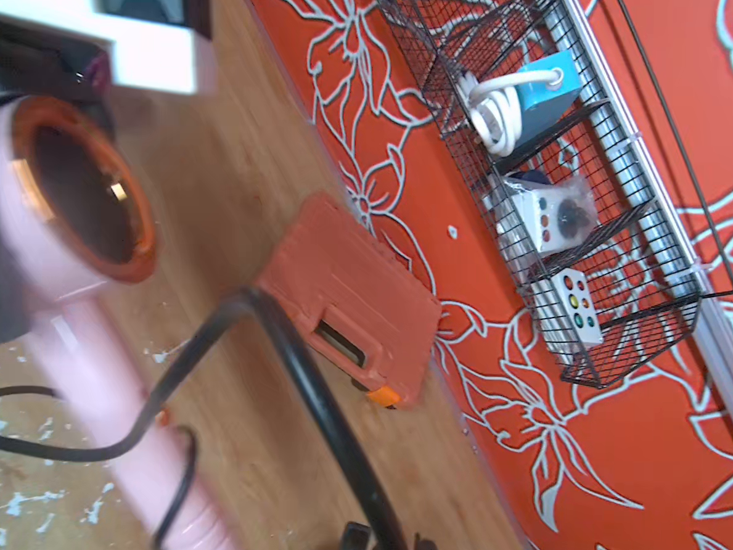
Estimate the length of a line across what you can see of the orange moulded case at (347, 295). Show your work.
Real size ≈ 26.1 cm
Opposite edges: (285, 237), (426, 368)
Size in the image = √((426 − 285)² + (368 − 237)²) = 192 px
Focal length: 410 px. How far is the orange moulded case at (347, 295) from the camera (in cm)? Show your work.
Depth = focal length × real size / size in the image = 410 × 26.1 / 192 = 55.7 cm
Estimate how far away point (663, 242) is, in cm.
46.8
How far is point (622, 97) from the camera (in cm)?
46.8
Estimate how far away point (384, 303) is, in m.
0.601
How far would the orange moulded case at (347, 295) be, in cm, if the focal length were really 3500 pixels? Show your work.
Depth = focal length × real size / size in the image = 3500 × 26.1 / 192 = 475.8 cm
